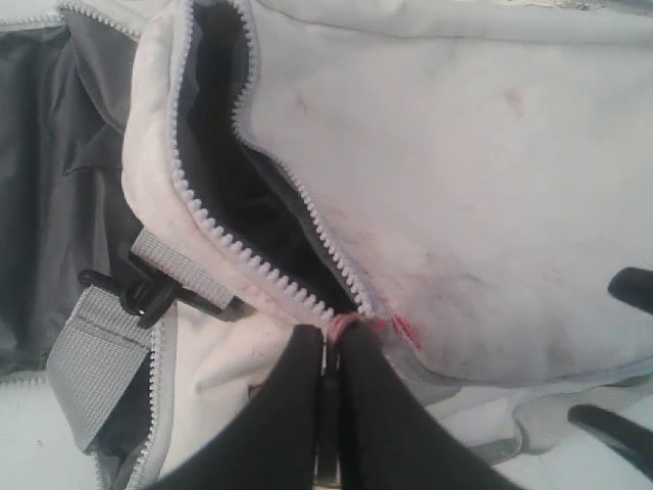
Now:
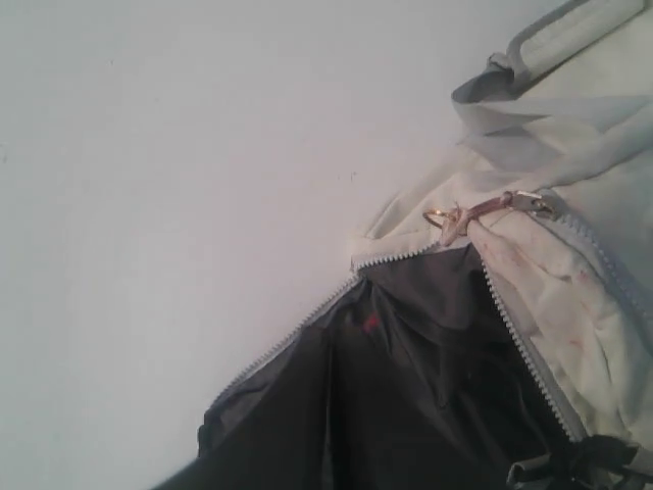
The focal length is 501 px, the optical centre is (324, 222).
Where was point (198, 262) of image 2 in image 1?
out of view
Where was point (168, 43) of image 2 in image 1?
out of view
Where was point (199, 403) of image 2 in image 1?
out of view
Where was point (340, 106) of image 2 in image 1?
out of view
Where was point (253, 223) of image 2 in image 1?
out of view
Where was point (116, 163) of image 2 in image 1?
out of view
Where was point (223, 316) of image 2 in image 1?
out of view
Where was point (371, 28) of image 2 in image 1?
out of view
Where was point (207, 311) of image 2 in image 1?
out of view
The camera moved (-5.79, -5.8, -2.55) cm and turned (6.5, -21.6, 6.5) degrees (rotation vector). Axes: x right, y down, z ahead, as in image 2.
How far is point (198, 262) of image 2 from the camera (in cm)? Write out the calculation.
Same point in image 1: out of view, so can't triangulate
Depth ≈ 40.7 cm
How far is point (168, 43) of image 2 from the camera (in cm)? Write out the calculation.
Same point in image 1: out of view, so can't triangulate
Depth ≈ 45.4 cm
